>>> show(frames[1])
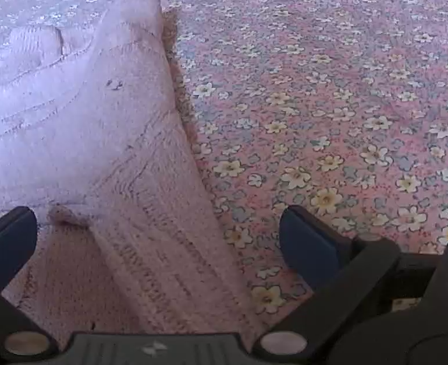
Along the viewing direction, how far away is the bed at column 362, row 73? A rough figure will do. 23cm.
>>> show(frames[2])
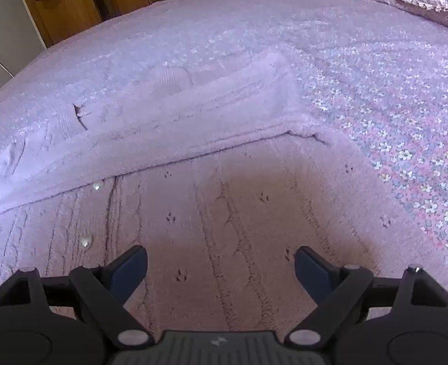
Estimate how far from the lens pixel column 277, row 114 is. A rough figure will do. 29cm.
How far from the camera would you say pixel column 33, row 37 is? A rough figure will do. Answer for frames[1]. 35cm.
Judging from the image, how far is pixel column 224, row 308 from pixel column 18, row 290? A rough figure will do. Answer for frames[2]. 12cm.
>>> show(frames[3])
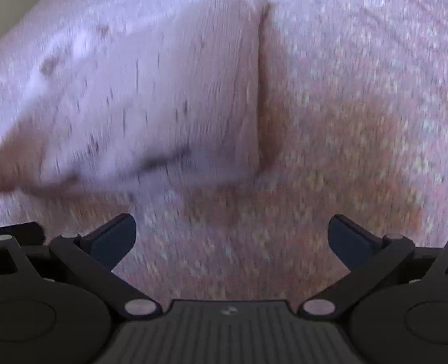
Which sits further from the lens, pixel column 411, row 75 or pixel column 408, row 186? Pixel column 411, row 75.
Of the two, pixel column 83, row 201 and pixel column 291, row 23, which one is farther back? Pixel column 291, row 23.
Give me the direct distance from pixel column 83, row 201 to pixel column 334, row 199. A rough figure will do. 20cm.
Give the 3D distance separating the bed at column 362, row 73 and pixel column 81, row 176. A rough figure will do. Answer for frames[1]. 16cm.
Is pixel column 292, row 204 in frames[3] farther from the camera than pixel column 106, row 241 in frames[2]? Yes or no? No.
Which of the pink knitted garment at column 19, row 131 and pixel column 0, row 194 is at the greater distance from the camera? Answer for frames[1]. The pink knitted garment at column 19, row 131.
